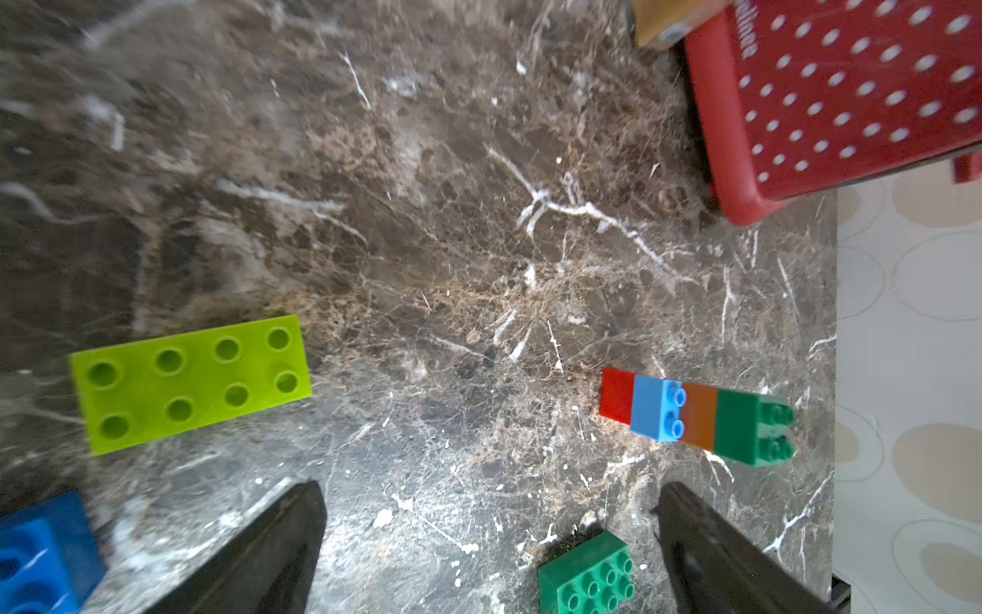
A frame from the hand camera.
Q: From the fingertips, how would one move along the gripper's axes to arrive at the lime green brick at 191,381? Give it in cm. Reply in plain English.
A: The lime green brick at 191,381 is 10.3 centimetres to the left, 1.2 centimetres up and 3.4 centimetres forward.
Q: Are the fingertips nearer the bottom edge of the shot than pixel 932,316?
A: Yes.
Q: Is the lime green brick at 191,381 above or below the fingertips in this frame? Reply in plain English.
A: The lime green brick at 191,381 appears above the fingertips in the frame.
